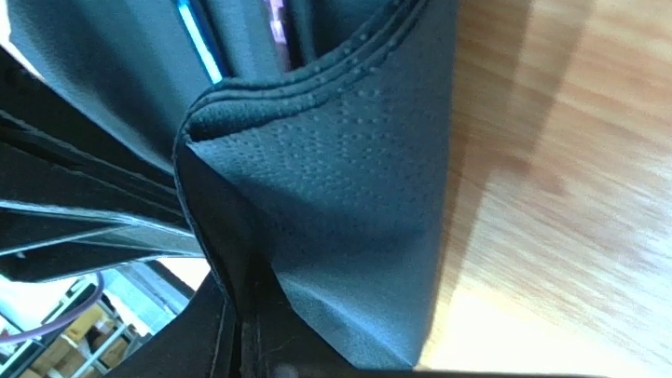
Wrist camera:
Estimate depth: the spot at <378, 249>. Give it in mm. 123
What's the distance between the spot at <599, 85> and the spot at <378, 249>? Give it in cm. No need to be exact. 6
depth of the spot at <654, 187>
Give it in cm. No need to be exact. 8
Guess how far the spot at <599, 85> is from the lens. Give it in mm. 74
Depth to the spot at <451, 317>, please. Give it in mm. 147
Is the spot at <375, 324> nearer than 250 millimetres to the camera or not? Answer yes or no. yes
